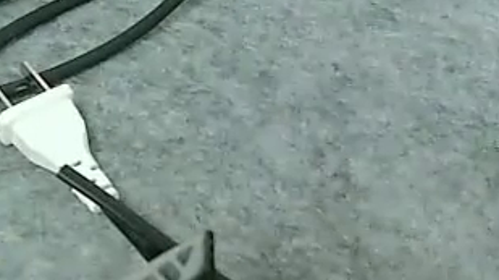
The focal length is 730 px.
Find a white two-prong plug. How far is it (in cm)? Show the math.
Location: (44, 125)
Opposite edges: (19, 151), (84, 123)
Apparent span = √((84 - 19)² + (151 - 123)²) = 71 px
Real span ≈ 1.7 cm
Depth = focal length × real span / apparent span = 730 × 1.7 / 71 = 17.5 cm
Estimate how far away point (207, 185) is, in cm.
19.7
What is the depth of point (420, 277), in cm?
19.8
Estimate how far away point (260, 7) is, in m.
0.240
